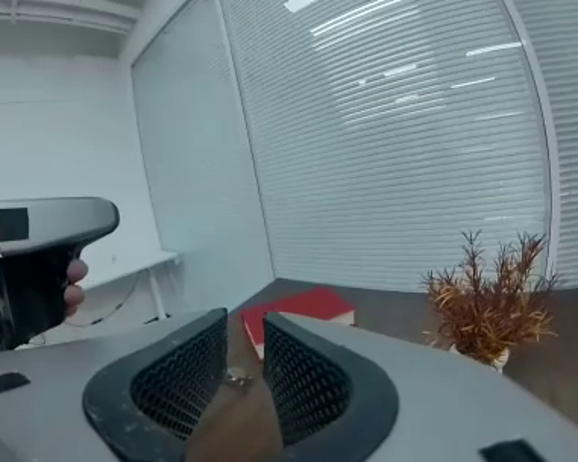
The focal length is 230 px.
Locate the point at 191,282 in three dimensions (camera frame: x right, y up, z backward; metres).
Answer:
(-0.664, -0.378, -1.507)

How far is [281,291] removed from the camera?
33.74 inches

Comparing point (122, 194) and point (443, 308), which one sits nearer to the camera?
point (443, 308)

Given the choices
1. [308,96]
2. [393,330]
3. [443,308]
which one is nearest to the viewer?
[443,308]

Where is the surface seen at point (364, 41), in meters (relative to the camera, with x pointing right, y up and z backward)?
(0.281, 0.606, -0.607)

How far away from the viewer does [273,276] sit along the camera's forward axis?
1104 mm

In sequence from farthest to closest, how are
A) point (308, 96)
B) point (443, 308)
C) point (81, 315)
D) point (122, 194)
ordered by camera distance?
point (122, 194), point (81, 315), point (308, 96), point (443, 308)

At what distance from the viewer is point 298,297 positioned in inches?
27.30

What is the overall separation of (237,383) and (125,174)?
1.62 metres

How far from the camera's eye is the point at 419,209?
71.0 centimetres

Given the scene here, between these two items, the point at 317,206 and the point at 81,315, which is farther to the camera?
the point at 81,315

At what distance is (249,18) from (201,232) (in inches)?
45.89

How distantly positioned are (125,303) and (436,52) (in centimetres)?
208.8

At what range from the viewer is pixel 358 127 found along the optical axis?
72.2 centimetres

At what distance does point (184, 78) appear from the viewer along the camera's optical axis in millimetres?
1018

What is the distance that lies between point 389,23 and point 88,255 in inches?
79.19

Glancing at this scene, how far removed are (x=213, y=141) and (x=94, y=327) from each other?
1453 millimetres

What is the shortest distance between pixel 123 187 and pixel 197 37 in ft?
3.81

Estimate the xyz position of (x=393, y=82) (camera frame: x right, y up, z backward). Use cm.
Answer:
(34.9, 44.7, -62.0)

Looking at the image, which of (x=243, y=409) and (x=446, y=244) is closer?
(x=243, y=409)

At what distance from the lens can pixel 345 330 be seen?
9.4 cm

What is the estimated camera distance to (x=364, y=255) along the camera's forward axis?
2.782 feet

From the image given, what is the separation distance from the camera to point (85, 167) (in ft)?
3.79
